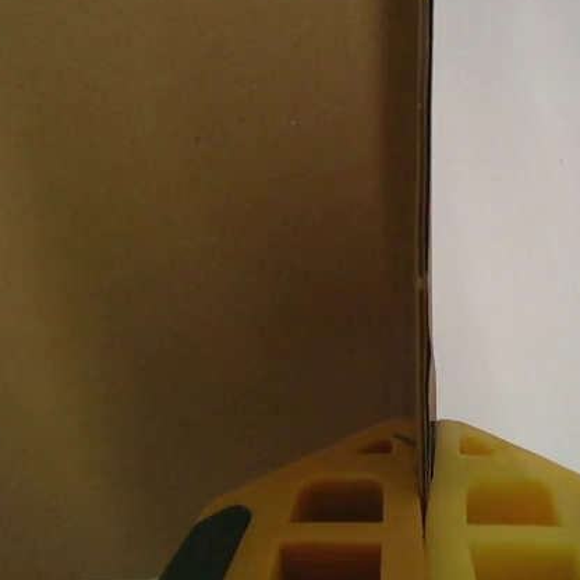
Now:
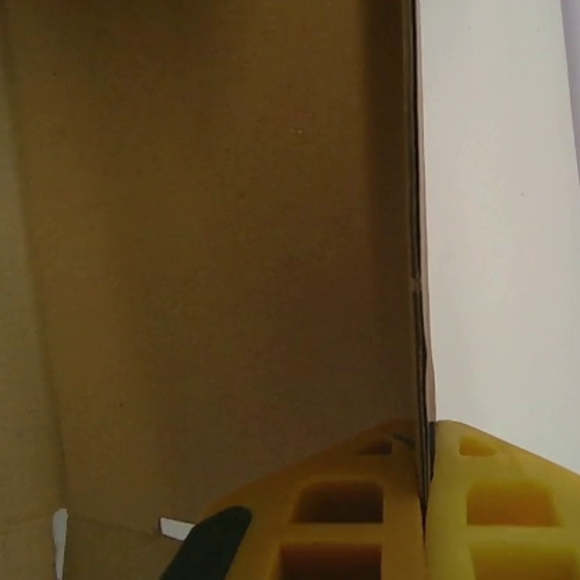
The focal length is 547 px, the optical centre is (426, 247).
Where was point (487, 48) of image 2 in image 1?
[517, 8]
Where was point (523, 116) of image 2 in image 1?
[557, 77]
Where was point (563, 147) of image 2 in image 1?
out of view
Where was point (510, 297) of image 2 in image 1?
[562, 270]
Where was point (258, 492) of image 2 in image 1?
on the gripper
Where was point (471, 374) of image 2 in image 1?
[534, 355]
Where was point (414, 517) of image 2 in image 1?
on the gripper
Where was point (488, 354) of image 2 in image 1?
[547, 332]
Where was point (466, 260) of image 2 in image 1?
[518, 238]
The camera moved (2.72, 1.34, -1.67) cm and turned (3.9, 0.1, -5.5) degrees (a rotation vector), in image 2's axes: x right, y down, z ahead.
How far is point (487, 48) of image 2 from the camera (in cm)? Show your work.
Match in image 1: (517, 8)
Lens distortion: small
With the camera's turn undone = (517, 8) rotated by (-3.9, -0.1, 5.5) degrees = (534, 61)
Parallax in x = 534 - 487 = 47 px
Pixels from centre = 534 - 426 = 108 px
Depth = (focal length * move right - pixels from centre * move ahead) / parallax = (547 * 2.72 - 108 * (-1.67)) / 47 = (1487.84 - (-180.36)) / 47 = 1668.2 / 47 = 35.5 cm
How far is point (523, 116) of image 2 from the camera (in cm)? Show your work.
Match in image 1: (557, 77)
Lens distortion: small
With the camera's turn undone = (557, 77) rotated by (-3.9, -0.1, 5.5) degrees = (567, 130)
Parallax in x = 567 - 523 = 44 px
Pixels from centre = 567 - 426 = 141 px
Depth = (focal length * move right - pixels from centre * move ahead) / parallax = (547 * 2.72 - 141 * (-1.67)) / 44 = (1487.84 - (-235.47)) / 44 = 1723.31 / 44 = 39.2 cm
